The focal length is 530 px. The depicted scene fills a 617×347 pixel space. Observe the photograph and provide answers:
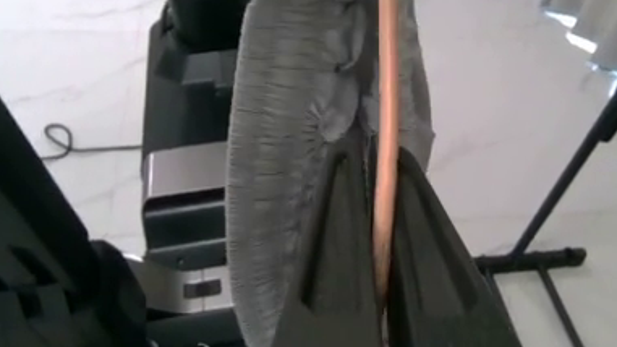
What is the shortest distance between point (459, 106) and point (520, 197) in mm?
376

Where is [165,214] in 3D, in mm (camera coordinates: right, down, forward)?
(-113, 33, 422)

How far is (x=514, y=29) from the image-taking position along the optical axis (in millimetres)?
1951

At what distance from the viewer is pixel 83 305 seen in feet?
0.806

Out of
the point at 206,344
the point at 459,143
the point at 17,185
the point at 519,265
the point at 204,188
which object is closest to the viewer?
the point at 17,185

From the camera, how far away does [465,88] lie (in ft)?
5.622

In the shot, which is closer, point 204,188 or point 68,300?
point 68,300

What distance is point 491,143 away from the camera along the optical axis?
1.556 metres

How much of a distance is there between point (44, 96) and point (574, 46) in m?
1.786

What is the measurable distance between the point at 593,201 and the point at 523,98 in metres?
0.430

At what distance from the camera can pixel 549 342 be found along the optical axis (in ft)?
3.792

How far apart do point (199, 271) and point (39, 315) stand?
0.520ft

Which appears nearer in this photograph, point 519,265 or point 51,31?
point 519,265

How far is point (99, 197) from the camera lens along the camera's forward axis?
1.259 meters

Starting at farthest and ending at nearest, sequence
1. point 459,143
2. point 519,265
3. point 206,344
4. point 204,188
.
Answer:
point 459,143 > point 519,265 > point 204,188 > point 206,344

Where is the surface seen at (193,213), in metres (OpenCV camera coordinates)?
(-0.092, 0.032, 0.423)

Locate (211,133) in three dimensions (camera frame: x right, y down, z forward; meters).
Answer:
(-0.085, -0.035, 0.462)

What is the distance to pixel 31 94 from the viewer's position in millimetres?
1465

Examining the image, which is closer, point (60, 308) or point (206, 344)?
point (60, 308)

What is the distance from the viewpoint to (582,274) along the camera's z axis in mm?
1278

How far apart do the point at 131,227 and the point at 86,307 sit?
101.9 cm

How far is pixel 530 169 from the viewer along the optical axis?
149.6 centimetres

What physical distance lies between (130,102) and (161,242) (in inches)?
44.43
